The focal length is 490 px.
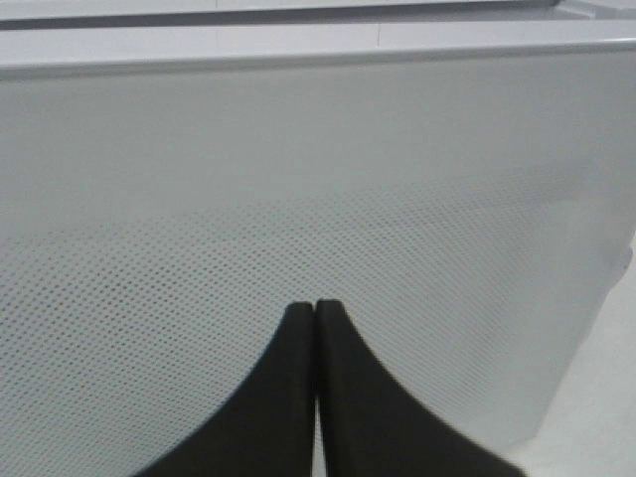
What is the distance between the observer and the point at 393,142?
188 millimetres

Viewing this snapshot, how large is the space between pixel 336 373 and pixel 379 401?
0.037ft

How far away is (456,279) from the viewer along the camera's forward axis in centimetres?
23.3

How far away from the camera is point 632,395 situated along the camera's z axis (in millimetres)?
354

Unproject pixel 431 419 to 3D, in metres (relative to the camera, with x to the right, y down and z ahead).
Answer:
(0.017, 0.029, 0.071)

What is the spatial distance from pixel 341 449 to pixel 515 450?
30.7cm

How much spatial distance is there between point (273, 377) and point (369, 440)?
2.4 cm

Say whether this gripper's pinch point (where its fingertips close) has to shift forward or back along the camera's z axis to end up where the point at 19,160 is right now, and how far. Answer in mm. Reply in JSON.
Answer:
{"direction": "forward", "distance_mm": 27}

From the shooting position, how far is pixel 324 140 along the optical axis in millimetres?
178

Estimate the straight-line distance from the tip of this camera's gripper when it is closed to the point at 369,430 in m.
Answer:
0.054

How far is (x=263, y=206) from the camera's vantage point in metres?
0.181

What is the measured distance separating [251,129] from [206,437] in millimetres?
117

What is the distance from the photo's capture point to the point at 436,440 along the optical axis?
6.4cm

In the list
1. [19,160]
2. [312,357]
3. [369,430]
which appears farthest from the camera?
[19,160]

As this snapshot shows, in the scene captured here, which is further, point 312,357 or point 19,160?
point 19,160

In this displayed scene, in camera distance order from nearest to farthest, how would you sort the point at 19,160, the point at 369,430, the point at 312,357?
1. the point at 369,430
2. the point at 312,357
3. the point at 19,160

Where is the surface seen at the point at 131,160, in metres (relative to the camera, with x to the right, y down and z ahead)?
(-0.059, -0.018, 0.159)

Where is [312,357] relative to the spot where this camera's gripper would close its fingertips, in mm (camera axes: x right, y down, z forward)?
(-1, -4, -25)

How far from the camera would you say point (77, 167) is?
6.07 inches

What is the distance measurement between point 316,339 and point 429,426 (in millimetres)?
34

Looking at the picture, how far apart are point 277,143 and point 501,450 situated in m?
0.260

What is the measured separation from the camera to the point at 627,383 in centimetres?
36.1

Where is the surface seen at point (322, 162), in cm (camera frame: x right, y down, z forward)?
(0.2, -2.0, 18.1)

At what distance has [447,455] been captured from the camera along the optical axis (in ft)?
0.198
